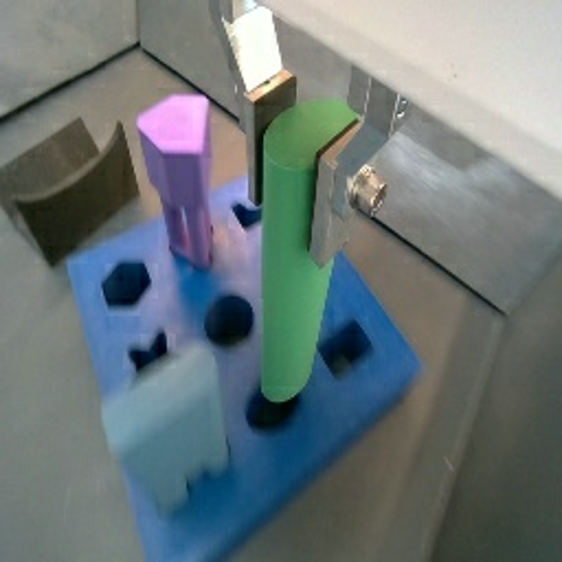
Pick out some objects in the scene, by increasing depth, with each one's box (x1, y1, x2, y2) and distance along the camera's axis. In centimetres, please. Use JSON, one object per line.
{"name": "light blue block", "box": [103, 342, 228, 512], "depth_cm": 15.8}
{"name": "purple peg", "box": [136, 94, 213, 268], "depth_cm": 24.3}
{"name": "dark gray curved block", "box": [0, 119, 138, 266], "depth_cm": 34.5}
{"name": "blue board with holes", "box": [68, 180, 419, 562], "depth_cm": 35.0}

